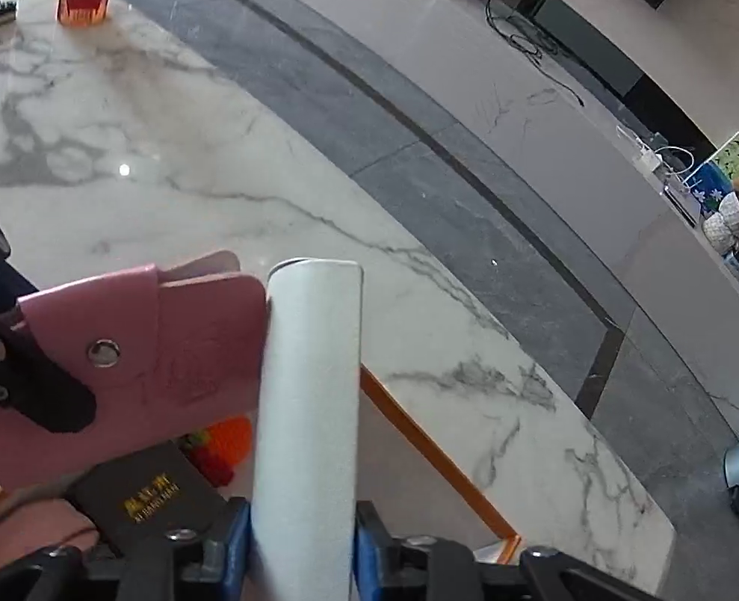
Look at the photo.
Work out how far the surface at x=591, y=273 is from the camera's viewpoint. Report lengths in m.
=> 1.60m
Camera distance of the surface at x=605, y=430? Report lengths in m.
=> 1.25m
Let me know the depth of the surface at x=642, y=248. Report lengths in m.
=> 1.57m
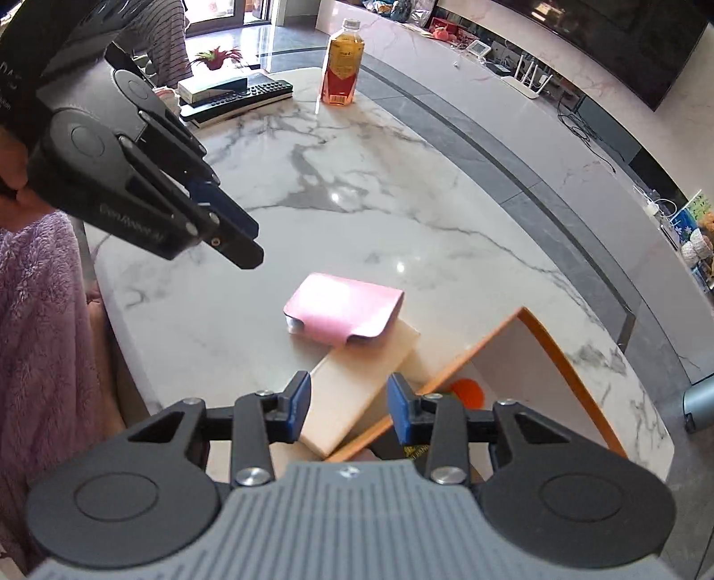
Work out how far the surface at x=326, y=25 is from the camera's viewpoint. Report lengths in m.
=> 1.92m
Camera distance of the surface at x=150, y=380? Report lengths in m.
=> 0.28m
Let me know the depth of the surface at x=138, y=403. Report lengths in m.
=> 0.29m
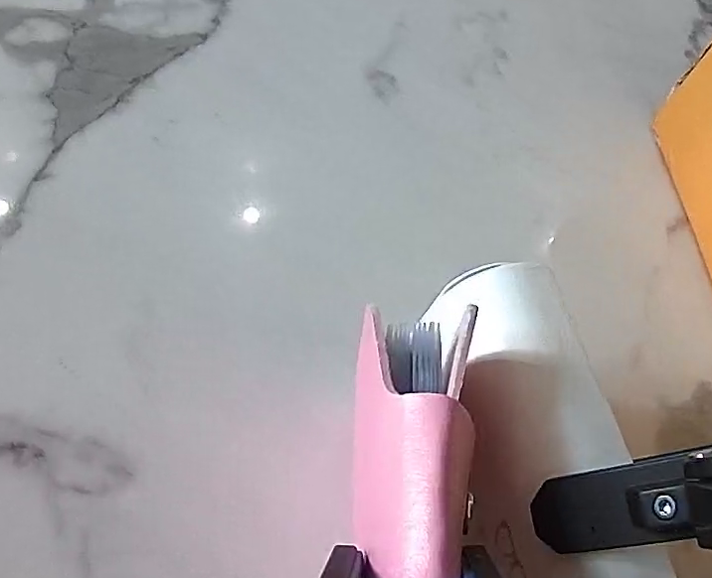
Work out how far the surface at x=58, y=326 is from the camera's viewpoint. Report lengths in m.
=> 0.22m
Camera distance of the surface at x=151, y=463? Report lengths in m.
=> 0.21m
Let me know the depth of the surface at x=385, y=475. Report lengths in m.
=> 0.14m
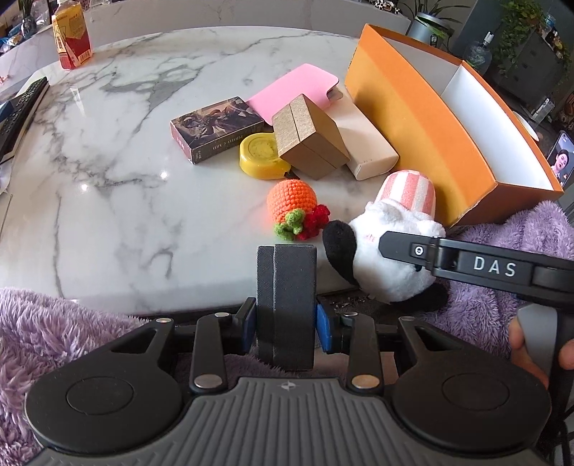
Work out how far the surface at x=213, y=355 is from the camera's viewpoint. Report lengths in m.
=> 0.07m
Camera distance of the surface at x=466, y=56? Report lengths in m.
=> 1.66m
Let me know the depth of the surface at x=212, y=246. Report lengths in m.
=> 0.22m
